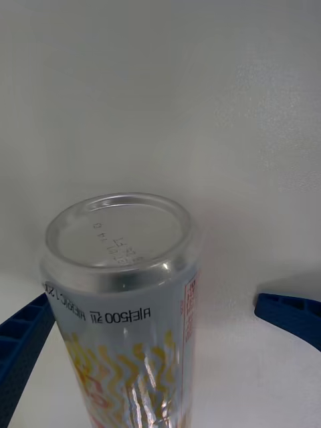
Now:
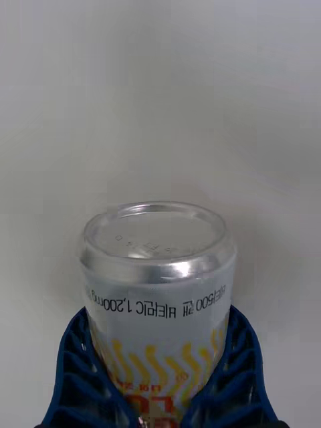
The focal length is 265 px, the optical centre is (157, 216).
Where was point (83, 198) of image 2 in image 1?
[23, 186]
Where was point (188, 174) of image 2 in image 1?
[103, 106]
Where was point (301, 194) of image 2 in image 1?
[240, 63]
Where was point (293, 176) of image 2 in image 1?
[219, 44]
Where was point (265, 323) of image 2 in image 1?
[271, 240]
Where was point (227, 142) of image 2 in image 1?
[122, 42]
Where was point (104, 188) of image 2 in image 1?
[35, 166]
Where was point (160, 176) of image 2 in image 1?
[77, 125]
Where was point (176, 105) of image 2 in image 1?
[45, 28]
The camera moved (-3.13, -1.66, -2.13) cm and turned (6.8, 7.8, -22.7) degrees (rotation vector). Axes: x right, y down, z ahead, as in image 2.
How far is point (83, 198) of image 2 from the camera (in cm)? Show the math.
In image 1: (23, 186)
Lens distortion: small
Corrected for the turn = (23, 186) rotated by (-6.8, -7.8, 22.7) degrees = (-4, 156)
Shift in x = -4 − 83 = -87 px
Pixels from centre = -4 − 157 = -161 px
Depth = (focal length × move right − pixels from centre × move ahead) ÷ shift = (265 × (-3.13) − (-161) × (-2.13)) ÷ (-87) = (-829.45 − 342.93) ÷ (-87) = -1172.38 ÷ (-87) = 13.5 cm
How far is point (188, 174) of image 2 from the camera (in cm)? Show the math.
In image 1: (103, 106)
Lens distortion: small
Corrected for the turn = (103, 106) rotated by (-6.8, -7.8, 22.7) degrees = (109, 120)
Shift in x = 109 − 188 = -79 px
Pixels from centre = 109 − 157 = -48 px
Depth = (focal length × move right − pixels from centre × move ahead) ÷ shift = (265 × (-3.13) − (-48) × (-2.13)) ÷ (-79) = (-829.45 − 102.24) ÷ (-79) = -931.69 ÷ (-79) = 11.8 cm
